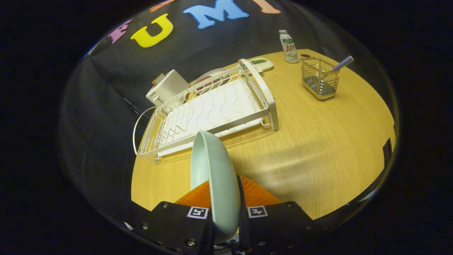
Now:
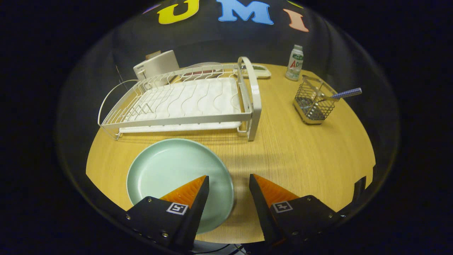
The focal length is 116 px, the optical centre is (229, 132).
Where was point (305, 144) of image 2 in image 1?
[326, 120]
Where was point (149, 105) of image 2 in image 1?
[179, 125]
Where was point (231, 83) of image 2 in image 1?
[242, 83]
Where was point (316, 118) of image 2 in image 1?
[328, 93]
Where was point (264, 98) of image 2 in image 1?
[275, 88]
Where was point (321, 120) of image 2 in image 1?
[333, 93]
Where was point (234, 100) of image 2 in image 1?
[250, 100]
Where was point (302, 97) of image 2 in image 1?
[308, 77]
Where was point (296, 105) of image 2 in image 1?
[306, 86]
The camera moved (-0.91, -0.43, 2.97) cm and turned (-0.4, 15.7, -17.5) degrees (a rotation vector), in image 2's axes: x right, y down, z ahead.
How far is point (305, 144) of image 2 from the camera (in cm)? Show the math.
In image 1: (326, 120)
Lens distortion: too large to triangulate
Depth ≈ 20.8 cm
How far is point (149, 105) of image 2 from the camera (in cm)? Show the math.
In image 1: (179, 125)
Lens distortion: too large to triangulate
Depth ≈ 31.7 cm
